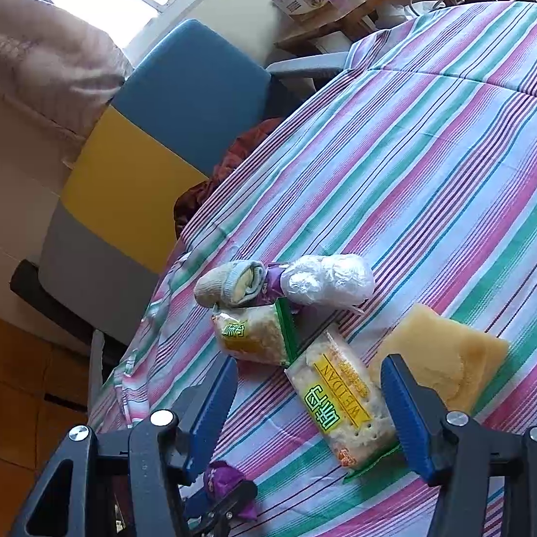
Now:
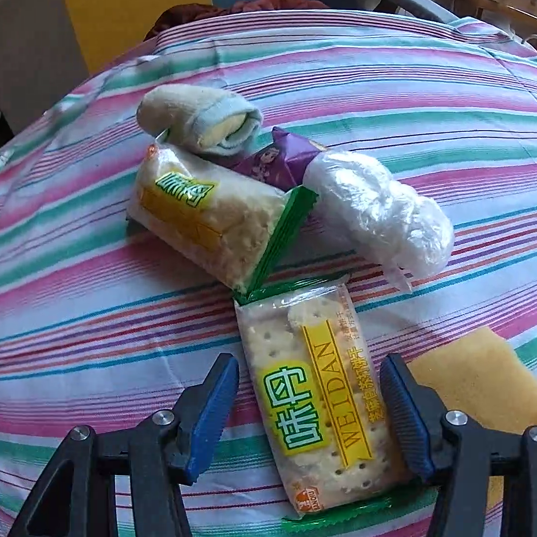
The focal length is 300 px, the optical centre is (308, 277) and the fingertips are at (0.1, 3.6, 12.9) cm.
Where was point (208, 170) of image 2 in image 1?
[244, 313]
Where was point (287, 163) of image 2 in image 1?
[272, 288]
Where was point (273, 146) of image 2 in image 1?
[265, 281]
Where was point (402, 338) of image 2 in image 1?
[379, 342]
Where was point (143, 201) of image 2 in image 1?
[225, 346]
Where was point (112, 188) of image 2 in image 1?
[211, 347]
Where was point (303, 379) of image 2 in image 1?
[321, 390]
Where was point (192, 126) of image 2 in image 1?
[224, 295]
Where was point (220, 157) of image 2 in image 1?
[252, 300]
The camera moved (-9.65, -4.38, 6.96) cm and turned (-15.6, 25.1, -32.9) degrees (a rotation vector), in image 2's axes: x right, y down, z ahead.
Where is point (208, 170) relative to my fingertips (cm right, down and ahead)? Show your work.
In image 1: (244, 313)
Lens distortion: large, but it mostly cancels out here
Without the rotation = (244, 313) rotated by (15.6, -25.1, 32.9) degrees = (98, 137)
Shift in x = 98 - 208 = -110 px
Pixels from centre = 98 - 308 = -210 px
Depth = (focal length × move right - pixels from centre × move ahead) / shift = (300 × (-9.65) - (-210) × 6.96) / (-110) = (-2895 - (-1461.6)) / (-110) = -1433.4 / (-110) = 13.0 cm
Right of the camera ≈ -4.7 cm
Down from the camera ≈ -5.1 cm
From the fingertips = (right, down, depth) - fingertips = (-4.7, -5.1, 13.0) - (0.1, 3.6, 12.9) = (-4.8, -8.7, 0.1) cm
Between the fingers? no
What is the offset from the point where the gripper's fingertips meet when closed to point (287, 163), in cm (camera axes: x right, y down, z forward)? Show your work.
In image 1: (272, 288)
Lens distortion: small
Without the rotation = (272, 288) rotated by (15.6, -25.1, 32.9) degrees = (150, 134)
Shift in x = 150 - 287 = -137 px
Pixels from centre = 150 - 308 = -158 px
Depth = (focal length × move right - pixels from centre × move ahead) / shift = (300 × (-9.65) - (-158) × 6.96) / (-137) = (-2895 - (-1099.68)) / (-137) = -1795.32 / (-137) = 13.1 cm
Right of the camera ≈ -1.0 cm
Down from the camera ≈ -5.3 cm
From the fingertips = (right, down, depth) - fingertips = (-1.0, -5.3, 13.1) - (0.1, 3.6, 12.9) = (-1.1, -8.9, 0.2) cm
Between the fingers? no
